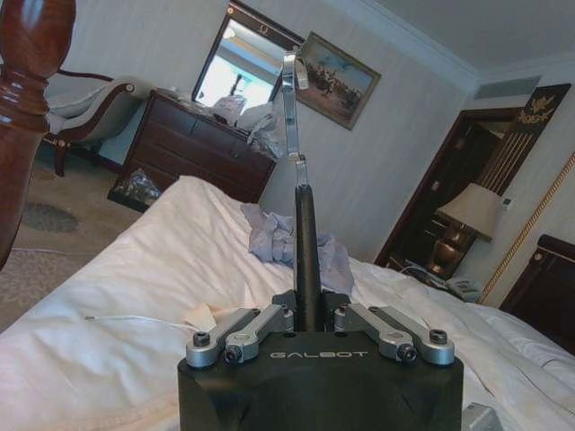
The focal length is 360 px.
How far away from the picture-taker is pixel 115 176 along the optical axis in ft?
10.585

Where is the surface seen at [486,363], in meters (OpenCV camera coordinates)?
(0.597, 0.434, 1.065)

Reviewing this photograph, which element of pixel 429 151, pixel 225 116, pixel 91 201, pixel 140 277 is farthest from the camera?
pixel 429 151

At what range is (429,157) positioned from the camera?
3787 mm

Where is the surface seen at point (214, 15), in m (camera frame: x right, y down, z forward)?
(-0.669, -1.821, 3.129)

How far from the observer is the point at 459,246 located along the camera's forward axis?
8.528 ft

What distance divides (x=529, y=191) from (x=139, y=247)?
2.657 m

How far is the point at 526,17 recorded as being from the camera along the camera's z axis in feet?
8.124

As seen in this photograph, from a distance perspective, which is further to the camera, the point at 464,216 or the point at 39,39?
the point at 464,216

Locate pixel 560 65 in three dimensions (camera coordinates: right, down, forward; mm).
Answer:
(2075, -1183, 2699)

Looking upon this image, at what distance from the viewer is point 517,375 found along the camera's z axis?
1049 millimetres

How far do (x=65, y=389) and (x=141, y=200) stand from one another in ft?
8.339

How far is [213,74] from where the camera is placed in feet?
10.558

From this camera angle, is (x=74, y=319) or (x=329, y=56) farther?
(x=329, y=56)

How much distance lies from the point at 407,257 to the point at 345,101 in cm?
178.5

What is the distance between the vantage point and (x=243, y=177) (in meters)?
3.072

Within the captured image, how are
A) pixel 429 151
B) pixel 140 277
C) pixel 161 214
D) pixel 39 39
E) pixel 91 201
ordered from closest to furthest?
pixel 39 39 → pixel 140 277 → pixel 161 214 → pixel 91 201 → pixel 429 151

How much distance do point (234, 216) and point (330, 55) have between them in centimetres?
257.5

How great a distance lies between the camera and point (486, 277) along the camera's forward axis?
2501mm

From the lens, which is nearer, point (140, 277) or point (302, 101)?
point (140, 277)

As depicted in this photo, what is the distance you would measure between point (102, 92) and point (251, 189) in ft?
4.369

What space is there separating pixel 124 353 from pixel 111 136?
306.7 cm

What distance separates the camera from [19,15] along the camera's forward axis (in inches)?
17.68
